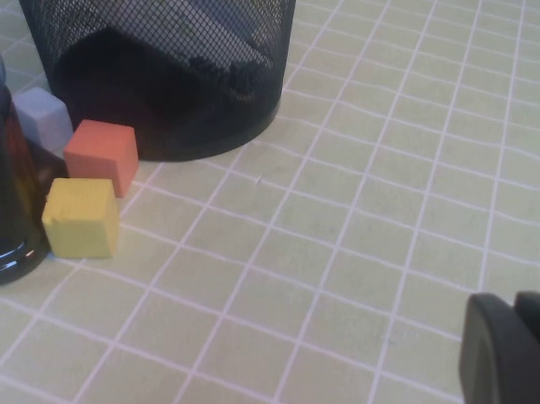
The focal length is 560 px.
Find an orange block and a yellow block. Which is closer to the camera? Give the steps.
Orange block: at (101, 157), depth ≈ 38.0 cm
Yellow block: at (81, 216), depth ≈ 34.2 cm
Comparison: 34.2 < 38.0
Closer to the camera: yellow block
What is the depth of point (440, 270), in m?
0.391
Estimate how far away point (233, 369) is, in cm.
32.4
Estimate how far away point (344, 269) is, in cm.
38.2
